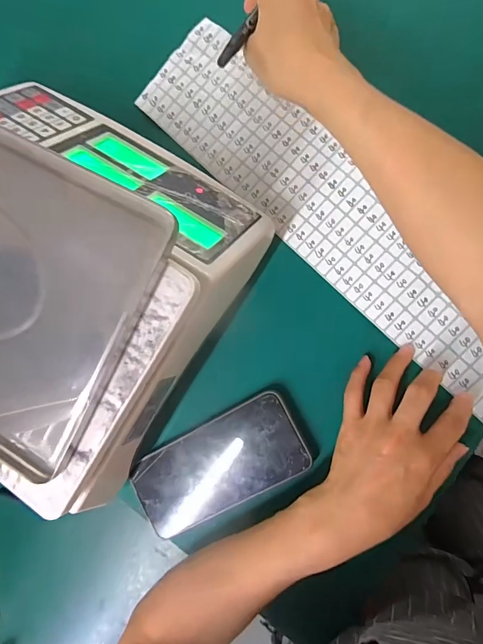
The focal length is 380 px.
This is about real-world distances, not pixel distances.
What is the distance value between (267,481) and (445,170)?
273mm

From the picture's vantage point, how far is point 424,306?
0.324 meters

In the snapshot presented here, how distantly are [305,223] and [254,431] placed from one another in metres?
0.195

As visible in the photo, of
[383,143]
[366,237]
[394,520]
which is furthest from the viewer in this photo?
[366,237]

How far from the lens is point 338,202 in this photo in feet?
1.116

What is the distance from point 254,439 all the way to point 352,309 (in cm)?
14.7

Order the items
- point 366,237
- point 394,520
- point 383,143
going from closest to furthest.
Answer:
point 383,143
point 394,520
point 366,237

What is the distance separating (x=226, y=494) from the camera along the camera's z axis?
33.8cm

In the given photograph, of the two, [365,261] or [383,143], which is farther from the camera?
[365,261]

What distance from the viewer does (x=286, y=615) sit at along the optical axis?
409 mm

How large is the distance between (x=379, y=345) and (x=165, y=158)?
250 millimetres

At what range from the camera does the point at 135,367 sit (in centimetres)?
24.7

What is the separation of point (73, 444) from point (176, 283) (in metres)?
0.126

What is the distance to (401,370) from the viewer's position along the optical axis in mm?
304

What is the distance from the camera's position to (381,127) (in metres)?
0.222

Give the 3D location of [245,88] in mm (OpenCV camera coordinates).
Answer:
(4, -222, 357)

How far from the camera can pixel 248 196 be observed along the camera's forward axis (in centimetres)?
35.8

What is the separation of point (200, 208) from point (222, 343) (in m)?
0.127

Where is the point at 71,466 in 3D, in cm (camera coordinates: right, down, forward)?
(-11.2, 9.5, 25.4)

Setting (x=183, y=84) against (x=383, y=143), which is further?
(x=183, y=84)

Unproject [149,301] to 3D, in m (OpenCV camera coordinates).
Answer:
(-0.059, -0.013, 0.246)

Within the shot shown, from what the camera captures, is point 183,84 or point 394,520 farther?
point 183,84

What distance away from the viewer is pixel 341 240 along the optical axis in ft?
1.116
